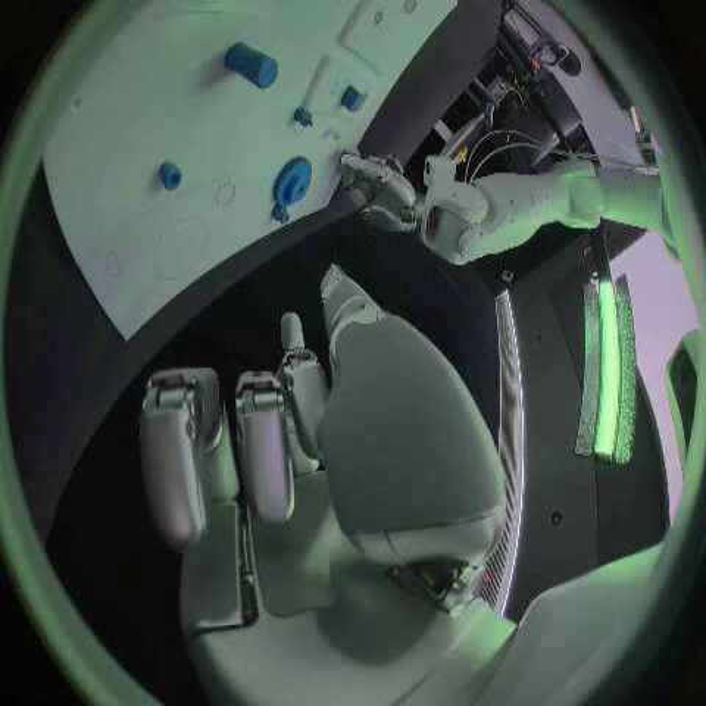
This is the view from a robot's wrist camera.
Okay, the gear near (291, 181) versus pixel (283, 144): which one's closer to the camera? pixel (283, 144)
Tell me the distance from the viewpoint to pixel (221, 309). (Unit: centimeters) 29.0
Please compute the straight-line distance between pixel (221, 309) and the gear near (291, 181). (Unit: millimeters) 200
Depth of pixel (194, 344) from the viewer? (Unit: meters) 0.253
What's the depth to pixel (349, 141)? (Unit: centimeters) 25.1
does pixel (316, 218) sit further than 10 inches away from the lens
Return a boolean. true
